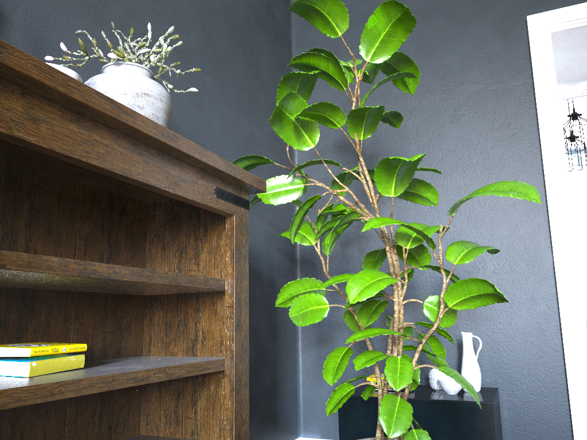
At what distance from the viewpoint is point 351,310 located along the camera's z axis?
6.00 feet

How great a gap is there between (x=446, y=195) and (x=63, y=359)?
2.14 meters

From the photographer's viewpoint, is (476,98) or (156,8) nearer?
(156,8)

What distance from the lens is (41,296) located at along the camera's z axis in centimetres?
133

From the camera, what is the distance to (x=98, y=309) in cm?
151

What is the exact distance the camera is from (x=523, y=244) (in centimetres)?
254

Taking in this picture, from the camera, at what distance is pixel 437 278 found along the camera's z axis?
2.68 m

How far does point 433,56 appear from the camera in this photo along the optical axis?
289 centimetres

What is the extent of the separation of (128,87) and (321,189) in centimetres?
185

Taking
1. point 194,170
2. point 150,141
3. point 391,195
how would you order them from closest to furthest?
point 150,141, point 194,170, point 391,195

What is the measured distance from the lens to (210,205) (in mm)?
1420

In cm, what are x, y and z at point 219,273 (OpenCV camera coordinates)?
(-23, 14, 160)

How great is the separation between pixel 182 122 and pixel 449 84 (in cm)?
156

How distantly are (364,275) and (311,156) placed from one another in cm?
165

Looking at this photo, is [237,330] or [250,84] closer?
[237,330]

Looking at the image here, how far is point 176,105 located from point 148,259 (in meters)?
0.69

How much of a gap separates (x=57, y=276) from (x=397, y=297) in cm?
105

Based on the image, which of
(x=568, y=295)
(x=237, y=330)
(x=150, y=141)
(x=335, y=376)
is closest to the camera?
(x=150, y=141)

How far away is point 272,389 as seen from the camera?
8.52ft

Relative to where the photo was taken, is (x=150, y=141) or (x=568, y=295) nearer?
(x=150, y=141)

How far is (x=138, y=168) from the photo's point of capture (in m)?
1.16

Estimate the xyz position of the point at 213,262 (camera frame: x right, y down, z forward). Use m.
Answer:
(-0.25, 0.11, 1.62)

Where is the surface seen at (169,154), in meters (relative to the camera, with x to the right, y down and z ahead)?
(-0.31, -0.18, 1.27)
